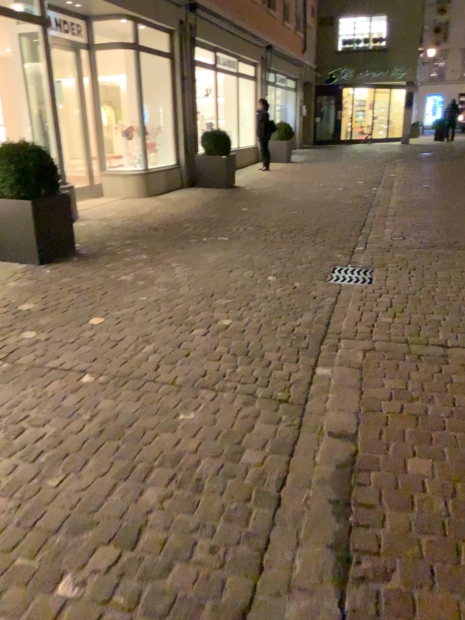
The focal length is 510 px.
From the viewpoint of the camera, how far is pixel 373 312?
3.61 meters

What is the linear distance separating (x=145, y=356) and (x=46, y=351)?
1.95 ft

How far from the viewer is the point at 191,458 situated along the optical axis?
2076 millimetres

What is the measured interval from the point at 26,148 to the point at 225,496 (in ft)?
13.0

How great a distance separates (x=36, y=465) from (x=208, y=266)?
287 cm

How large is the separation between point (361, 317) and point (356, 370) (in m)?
0.80

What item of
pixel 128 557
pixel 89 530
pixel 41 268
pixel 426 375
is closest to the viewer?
pixel 128 557

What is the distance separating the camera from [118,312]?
361 centimetres

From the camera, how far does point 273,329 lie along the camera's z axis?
11.0ft

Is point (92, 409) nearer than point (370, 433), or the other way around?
point (370, 433)

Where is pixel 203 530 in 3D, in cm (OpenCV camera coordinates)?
(-9, 76, 172)

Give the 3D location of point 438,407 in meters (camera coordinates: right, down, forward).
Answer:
(0.97, 0.49, 2.41)

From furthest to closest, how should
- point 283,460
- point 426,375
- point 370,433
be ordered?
1. point 426,375
2. point 370,433
3. point 283,460

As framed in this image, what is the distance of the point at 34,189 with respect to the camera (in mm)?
4621

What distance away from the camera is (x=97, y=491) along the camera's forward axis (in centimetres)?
189

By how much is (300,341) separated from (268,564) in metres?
1.70

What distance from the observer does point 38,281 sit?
14.0 ft

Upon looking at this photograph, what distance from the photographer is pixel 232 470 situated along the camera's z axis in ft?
6.59

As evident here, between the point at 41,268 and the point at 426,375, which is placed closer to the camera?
the point at 426,375

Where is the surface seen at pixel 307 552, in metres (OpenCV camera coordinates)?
(0.24, 0.79, 1.64)

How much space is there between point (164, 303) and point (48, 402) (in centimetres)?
146

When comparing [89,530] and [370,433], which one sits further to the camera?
[370,433]

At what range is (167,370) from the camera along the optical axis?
9.18 feet
